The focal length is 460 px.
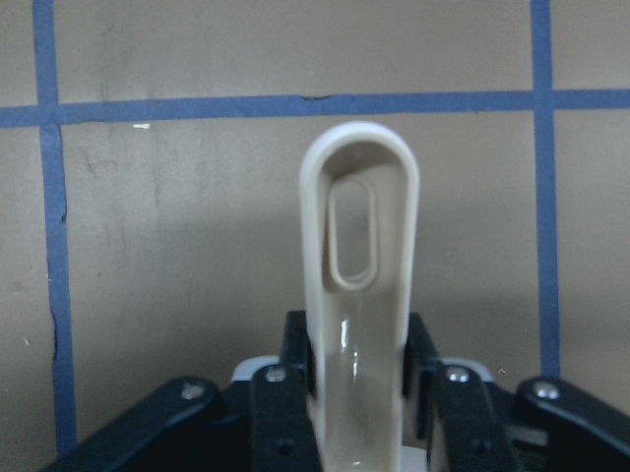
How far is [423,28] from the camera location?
0.728 feet

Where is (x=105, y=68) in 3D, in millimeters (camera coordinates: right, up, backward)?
(-104, 81, -221)

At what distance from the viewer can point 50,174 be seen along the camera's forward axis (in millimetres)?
219

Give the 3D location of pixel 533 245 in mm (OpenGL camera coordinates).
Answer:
(104, -5, -221)

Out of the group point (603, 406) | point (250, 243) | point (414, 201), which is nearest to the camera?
point (603, 406)

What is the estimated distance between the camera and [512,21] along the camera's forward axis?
8.75 inches

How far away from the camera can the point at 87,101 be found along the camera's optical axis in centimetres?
22.0

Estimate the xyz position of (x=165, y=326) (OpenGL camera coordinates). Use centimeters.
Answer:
(-7.3, -4.4, -21.8)

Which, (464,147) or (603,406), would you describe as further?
(464,147)

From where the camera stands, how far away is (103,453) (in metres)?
0.083

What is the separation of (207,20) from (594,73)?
0.191m

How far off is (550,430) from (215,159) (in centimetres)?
17.6

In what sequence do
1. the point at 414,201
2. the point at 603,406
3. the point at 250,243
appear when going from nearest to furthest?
1. the point at 603,406
2. the point at 414,201
3. the point at 250,243

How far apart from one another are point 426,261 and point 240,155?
0.338ft

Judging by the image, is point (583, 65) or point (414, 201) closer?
point (414, 201)

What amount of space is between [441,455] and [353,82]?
17.7 centimetres

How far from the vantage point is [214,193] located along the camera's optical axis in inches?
8.64

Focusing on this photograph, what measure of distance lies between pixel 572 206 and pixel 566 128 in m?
0.039

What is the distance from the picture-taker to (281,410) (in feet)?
0.307

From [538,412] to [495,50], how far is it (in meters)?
0.181

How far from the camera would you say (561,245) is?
0.221 metres

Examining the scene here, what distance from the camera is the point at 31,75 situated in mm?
221

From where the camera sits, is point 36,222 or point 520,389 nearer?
point 520,389
